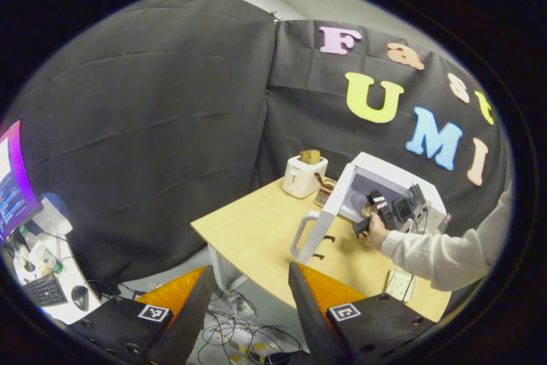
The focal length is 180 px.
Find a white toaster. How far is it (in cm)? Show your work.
Position in the image: (301, 184)
Edges: (285, 171), (316, 179)
Size in pixels = √((316 - 285)² + (179 - 171)²) = 32 px
Real size ≈ 14.8 cm
Distance = focal length × real size / size in pixels = 180 × 14.8 / 32 = 83.2 cm
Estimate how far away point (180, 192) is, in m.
0.911
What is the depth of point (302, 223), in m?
0.402
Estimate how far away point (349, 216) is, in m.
0.667
